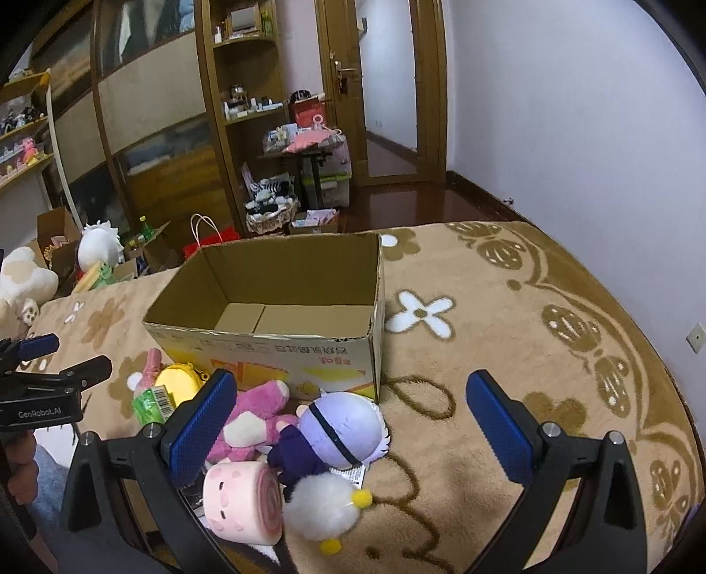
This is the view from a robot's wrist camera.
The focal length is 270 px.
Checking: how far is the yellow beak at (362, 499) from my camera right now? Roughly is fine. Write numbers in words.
six inches

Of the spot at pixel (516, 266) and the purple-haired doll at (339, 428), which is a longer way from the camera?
the spot at pixel (516, 266)

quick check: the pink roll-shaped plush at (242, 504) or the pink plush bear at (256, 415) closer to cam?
the pink roll-shaped plush

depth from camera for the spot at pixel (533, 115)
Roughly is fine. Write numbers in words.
thirty-eight inches

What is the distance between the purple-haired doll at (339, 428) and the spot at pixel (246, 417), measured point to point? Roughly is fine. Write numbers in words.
four inches

